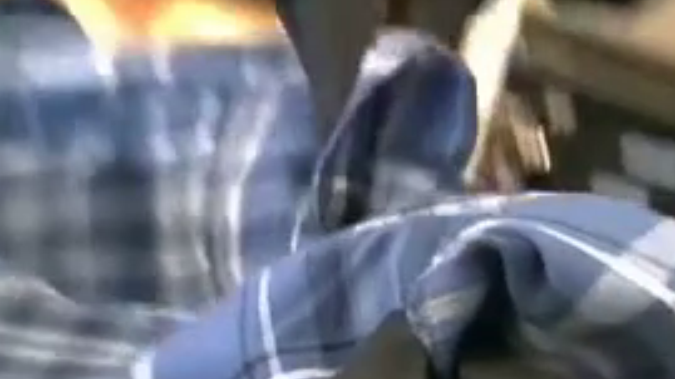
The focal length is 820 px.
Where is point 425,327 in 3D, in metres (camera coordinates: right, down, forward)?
(0.010, 0.016, 0.094)

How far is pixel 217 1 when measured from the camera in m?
0.541

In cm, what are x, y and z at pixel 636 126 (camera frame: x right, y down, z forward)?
(21.1, -4.4, 56.9)

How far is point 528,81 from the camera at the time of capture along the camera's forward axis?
56.0 cm

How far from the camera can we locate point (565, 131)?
579 millimetres

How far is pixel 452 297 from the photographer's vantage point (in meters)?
0.095

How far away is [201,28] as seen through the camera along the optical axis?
0.517m

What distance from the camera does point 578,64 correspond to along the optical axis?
57.6cm

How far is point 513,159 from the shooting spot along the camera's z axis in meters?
0.601

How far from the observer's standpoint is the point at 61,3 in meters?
0.488

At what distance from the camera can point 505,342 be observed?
92 millimetres
